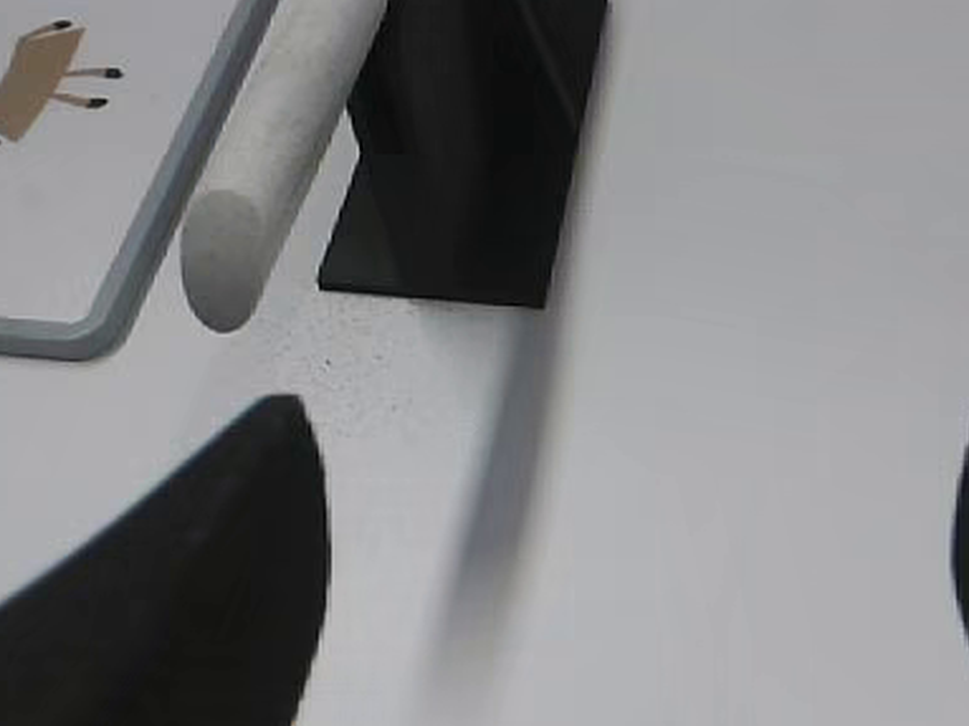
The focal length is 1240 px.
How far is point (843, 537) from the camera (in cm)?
36.3
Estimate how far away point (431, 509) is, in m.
0.370
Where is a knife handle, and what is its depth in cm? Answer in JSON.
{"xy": [302, 89], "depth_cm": 27.6}
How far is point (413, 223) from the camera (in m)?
0.385
